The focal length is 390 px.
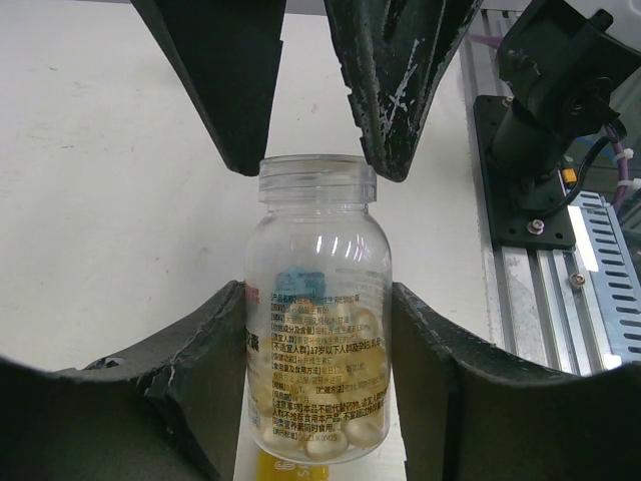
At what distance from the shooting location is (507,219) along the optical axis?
345 millimetres

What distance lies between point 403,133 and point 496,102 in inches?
15.49

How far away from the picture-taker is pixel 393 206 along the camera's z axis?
36.0 cm

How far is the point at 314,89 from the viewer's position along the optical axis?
45.2 centimetres

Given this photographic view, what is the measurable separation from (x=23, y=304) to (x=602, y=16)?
1.513ft

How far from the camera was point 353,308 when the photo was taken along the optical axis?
0.116 metres

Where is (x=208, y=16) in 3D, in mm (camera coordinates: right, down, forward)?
(-38, -77, 132)

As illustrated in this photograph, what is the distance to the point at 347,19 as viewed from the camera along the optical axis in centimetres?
8.6

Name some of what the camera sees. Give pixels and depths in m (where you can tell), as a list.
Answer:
- aluminium rail (561, 301): 0.311 m
- clear pill bottle (316, 331)

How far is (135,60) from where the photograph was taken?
19.18 inches

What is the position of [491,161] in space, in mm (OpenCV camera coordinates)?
(165, -80, 379)

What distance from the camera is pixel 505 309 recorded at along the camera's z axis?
30.8cm

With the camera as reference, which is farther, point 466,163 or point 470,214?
point 466,163

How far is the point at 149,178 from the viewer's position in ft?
1.243

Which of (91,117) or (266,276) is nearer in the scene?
(266,276)

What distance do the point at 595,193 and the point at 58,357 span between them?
1.583 feet

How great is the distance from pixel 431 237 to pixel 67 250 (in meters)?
0.314

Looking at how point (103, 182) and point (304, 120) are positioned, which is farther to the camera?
point (304, 120)
